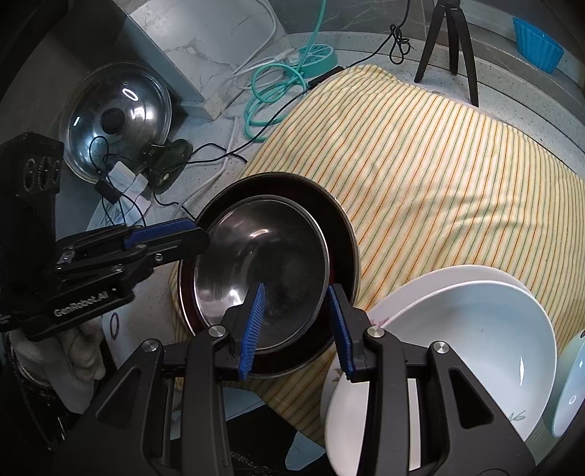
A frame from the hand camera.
[INFO] the point at (350, 90) z distance from camera: 269mm.
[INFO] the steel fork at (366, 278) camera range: Not found.
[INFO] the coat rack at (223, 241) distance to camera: Coat rack not found.
[INFO] 3D dist the point at (400, 299) to the towel at (439, 165): 143mm.
[INFO] true distance the point at (136, 154) to the pan at (343, 234): 531mm.
[INFO] more distant: the point at (366, 300) or the point at (194, 155): The point at (194, 155).
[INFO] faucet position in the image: Can't see any faucet.
[INFO] the bowl at (261, 270) depth value: 170mm.
[INFO] pot lid (x, y): (117, 117)
